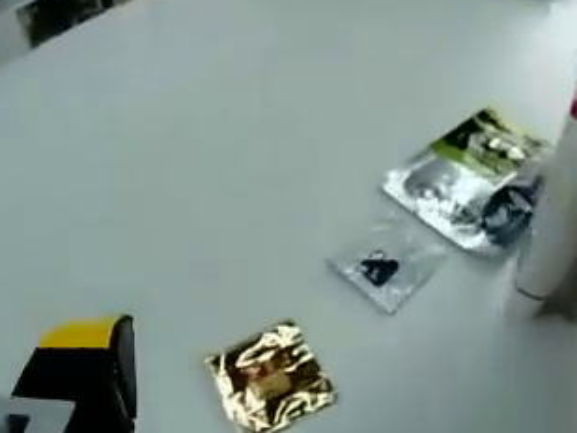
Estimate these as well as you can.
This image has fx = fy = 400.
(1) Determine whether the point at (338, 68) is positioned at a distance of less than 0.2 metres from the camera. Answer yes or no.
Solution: No.
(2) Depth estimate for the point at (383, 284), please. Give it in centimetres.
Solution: 25.2 centimetres.
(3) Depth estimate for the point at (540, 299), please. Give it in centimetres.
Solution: 18.8 centimetres.
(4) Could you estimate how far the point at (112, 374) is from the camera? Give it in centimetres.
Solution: 7.9 centimetres.
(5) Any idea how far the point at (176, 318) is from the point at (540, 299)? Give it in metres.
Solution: 0.230 metres.
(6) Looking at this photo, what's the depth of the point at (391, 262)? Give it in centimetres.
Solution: 26.2 centimetres.
